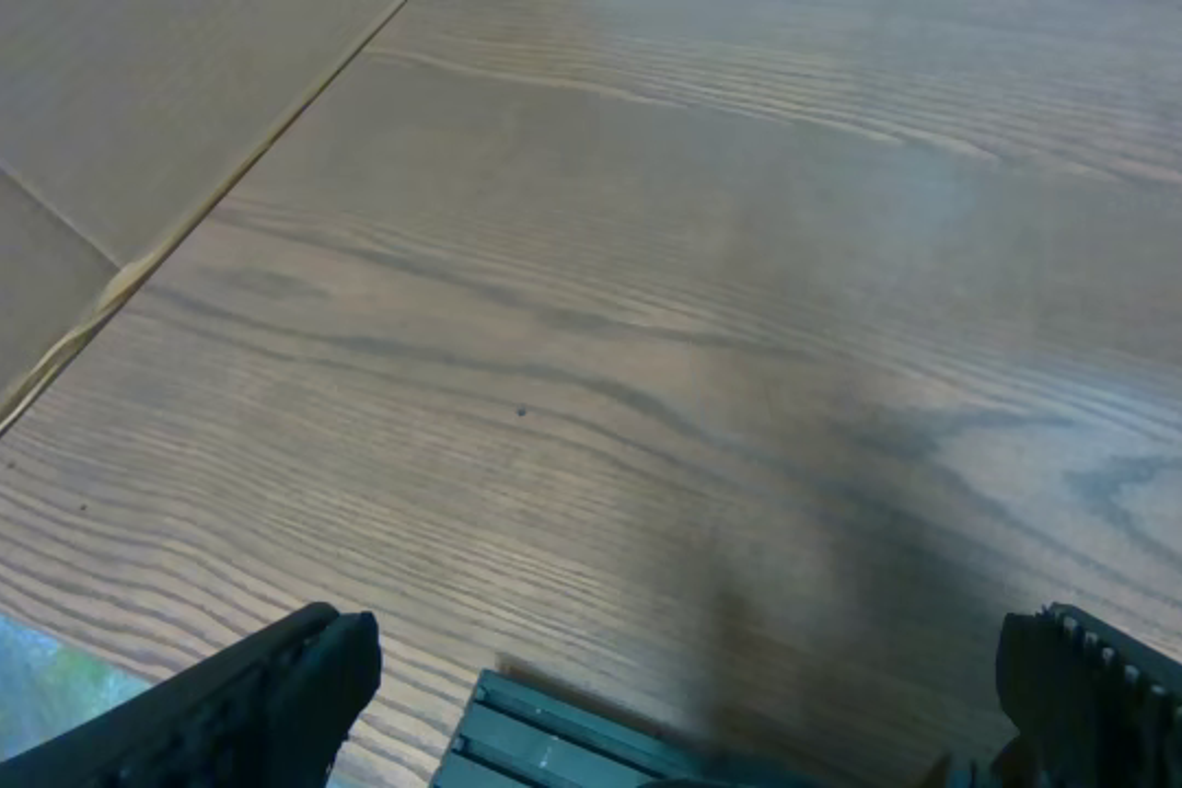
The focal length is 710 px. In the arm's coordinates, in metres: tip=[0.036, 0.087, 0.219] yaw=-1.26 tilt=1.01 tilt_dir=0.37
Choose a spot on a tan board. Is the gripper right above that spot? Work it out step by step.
Tan board: pixel (684, 392)
Where the gripper would land: (738, 767)
Gap right in the image: about -0.026 m
Gap up in the image: about 0.184 m
Image right, in the arm's axes = (cos(yaw), sin(yaw)) = (cos(-1.26), sin(-1.26)) = (0.306, -0.952)
Image up, in the arm's axes = (-sin(yaw), cos(yaw)) = (0.952, 0.306)
Move = gap right * image right + gap up * image up = -0.026 * (0.306, -0.952) + 0.184 * (0.952, 0.306) = (0.167, 0.081) m
Target = tip + move = (0.036, 0.087) + (0.167, 0.081) = (0.203, 0.168) m
Length of the move = sqrt(0.167^2 + 0.081^2) = 0.186 m
Lined up (within 0.02 m)? 0.186 >= 0.02, so no
